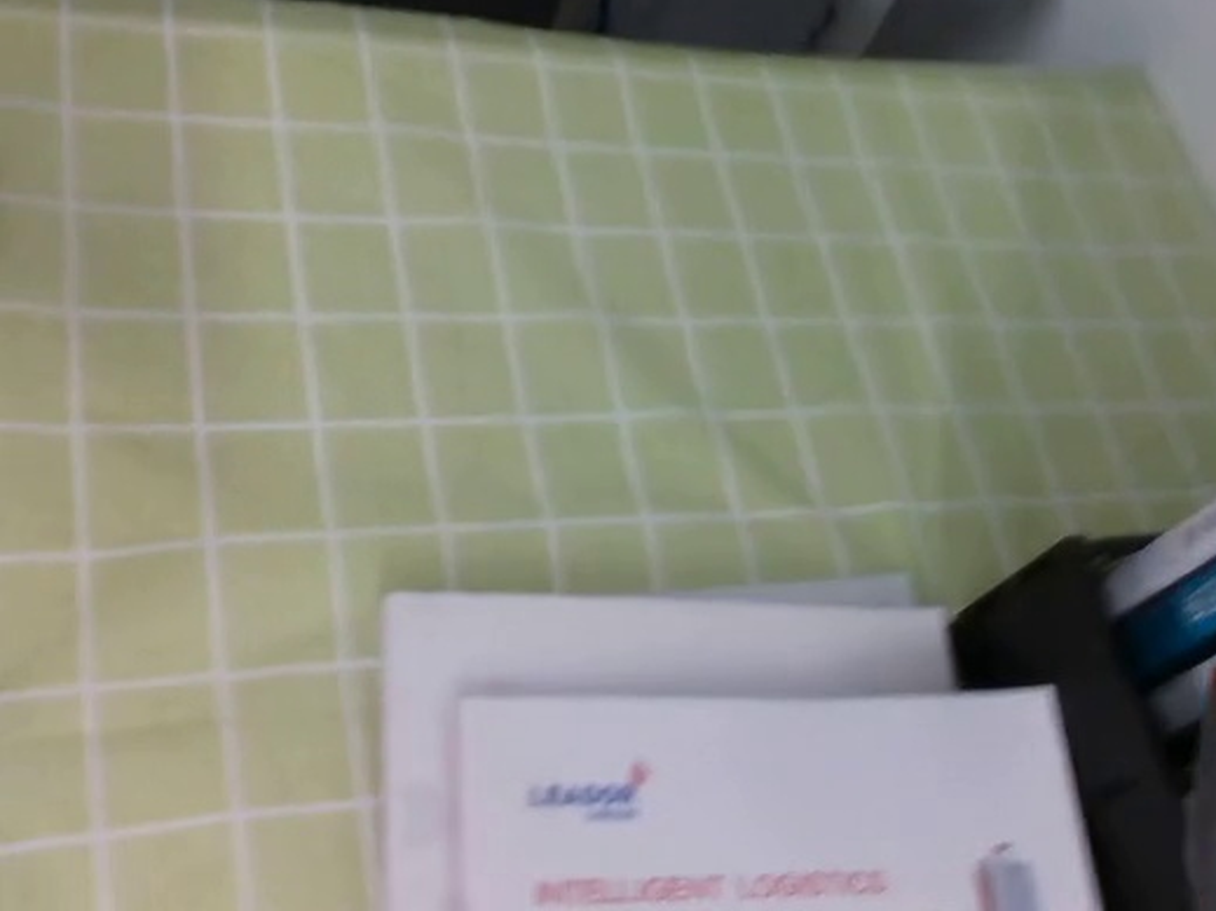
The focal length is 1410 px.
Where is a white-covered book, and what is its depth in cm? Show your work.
Pixel: (893, 804)
Edges: (460, 799), (1076, 799)
Apparent size = 1076 - 460 = 616 px
Real size ~ 22.1 cm
Depth = focal length * real size / apparent size = 1410 * 22.1 / 616 = 50.6 cm
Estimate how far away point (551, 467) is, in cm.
54.6
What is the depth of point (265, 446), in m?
0.509
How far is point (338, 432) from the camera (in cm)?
52.1
